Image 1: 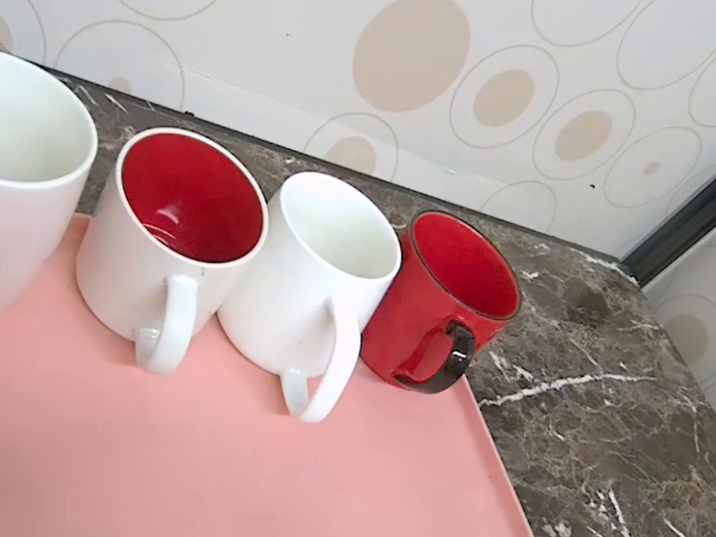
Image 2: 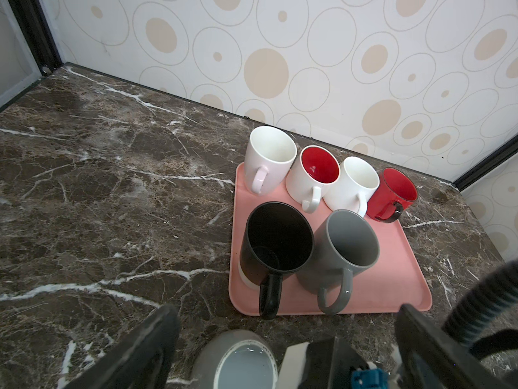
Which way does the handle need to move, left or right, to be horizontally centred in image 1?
right
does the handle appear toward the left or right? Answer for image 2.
right
